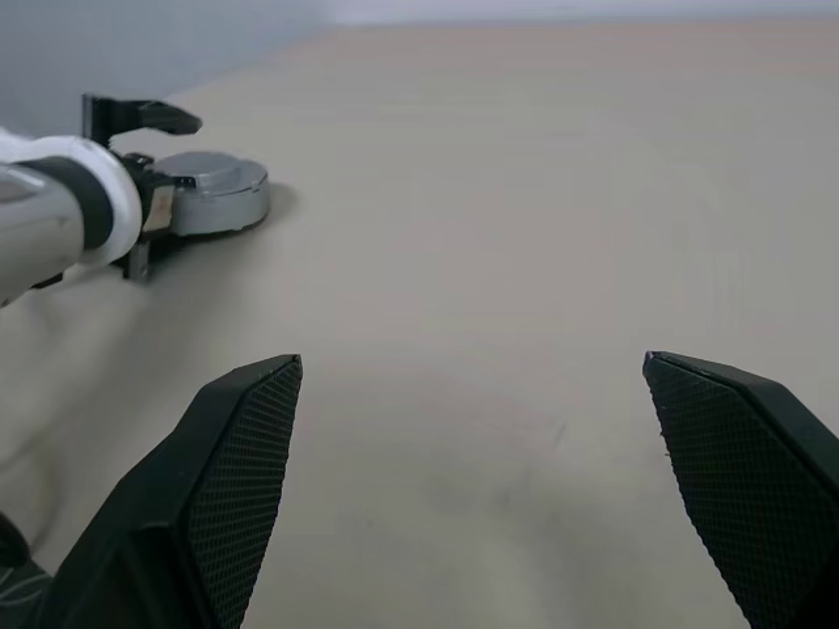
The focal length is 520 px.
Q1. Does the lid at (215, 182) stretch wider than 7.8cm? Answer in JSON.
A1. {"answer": false}

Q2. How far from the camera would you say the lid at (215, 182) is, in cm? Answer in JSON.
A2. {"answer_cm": 32.3}

